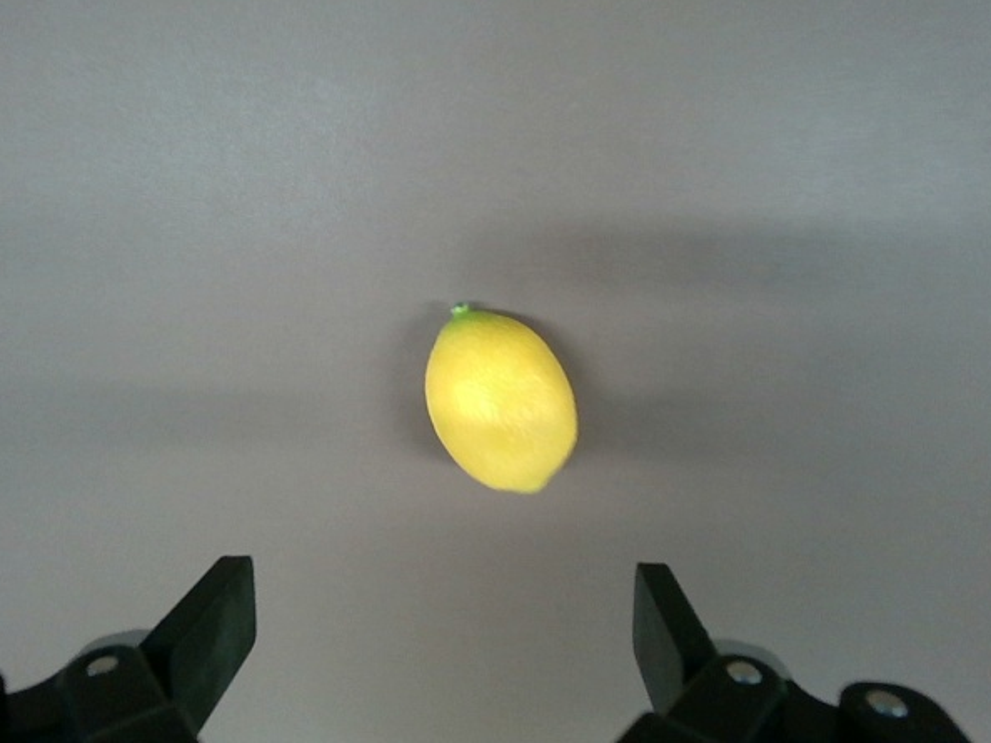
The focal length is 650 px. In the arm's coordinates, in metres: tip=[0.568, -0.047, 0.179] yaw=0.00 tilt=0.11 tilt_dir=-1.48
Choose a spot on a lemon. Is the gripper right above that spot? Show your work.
Lemon: pixel (501, 401)
Where the gripper would land: (459, 430)
Gap right in the image: about 0.019 m
Gap up in the image: about 0.013 m
Image right, in the arm's axes = (cos(yaw), sin(yaw)) = (cos(0.00), sin(0.00)) = (1.000, 0.000)
Image up, in the arm's axes = (-sin(yaw), cos(yaw)) = (0.000, 1.000)
Move = gap right * image right + gap up * image up = 0.019 * (1.000, 0.000) + 0.013 * (0.000, 1.000) = (0.019, 0.013) m
Goal = tip + move = (0.568, -0.047) + (0.019, 0.013) = (0.587, -0.034) m
Length of the move = sqrt(0.019^2 + 0.013^2) = 0.023 m
Lined up (within 0.02 m)? 0.023 >= 0.02, so no
